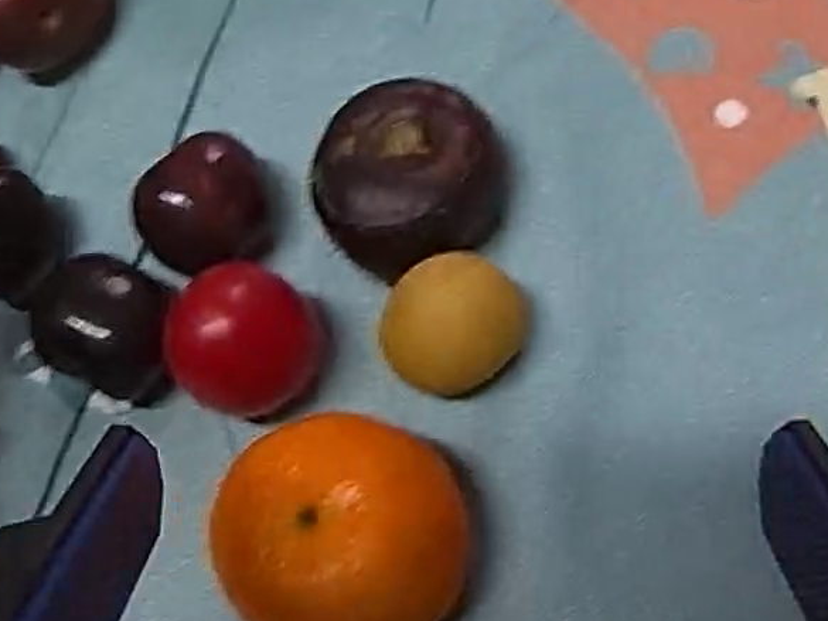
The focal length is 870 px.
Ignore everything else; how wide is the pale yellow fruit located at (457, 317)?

27 mm

